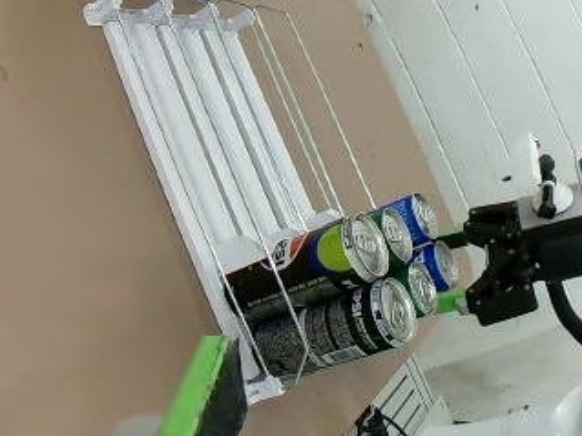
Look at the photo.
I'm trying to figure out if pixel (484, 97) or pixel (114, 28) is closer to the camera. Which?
Pixel (114, 28)
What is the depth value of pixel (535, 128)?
Approx. 1.85 meters
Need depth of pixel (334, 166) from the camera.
Approx. 0.84 meters
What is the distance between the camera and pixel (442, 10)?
Approx. 1.92 meters
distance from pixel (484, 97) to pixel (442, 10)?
Approx. 0.30 meters
